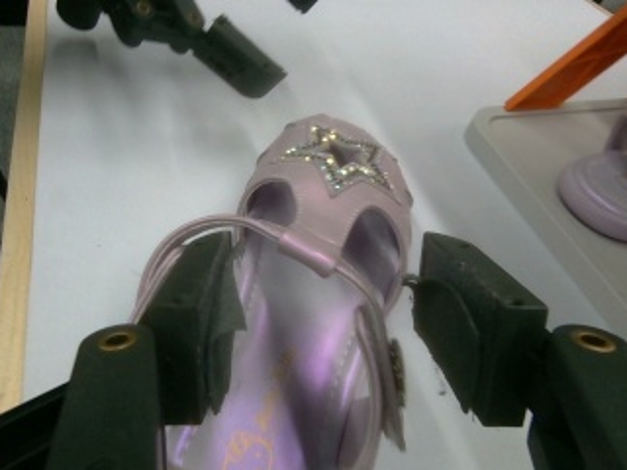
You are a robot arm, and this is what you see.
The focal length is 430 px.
Please tell me the depth of the spot at (x=392, y=75) as seen from the camera. Report lengths in meters.
Answer:
0.299 meters
So how far away from us is the spot at (x=592, y=425) in this picture, in meters?
Answer:
0.054 meters
distance camera the spot at (x=549, y=210)
Report lengths in meters.
Answer:
0.221 meters
Determine whether the spot at (x=539, y=124) is located at a distance greater than 0.67 meters from the camera. True or false?
Answer:
false
Identify whichever of the spot at (x=577, y=369) and the spot at (x=614, y=32) lies farther from the camera.
Answer:
the spot at (x=614, y=32)
Checking: how far is the spot at (x=28, y=451) from my camera right now, in meters?
Answer:
0.059 meters
Work out how far the spot at (x=614, y=32) is from the spot at (x=592, y=425). Report lengths in meters.
Answer:
0.275 meters
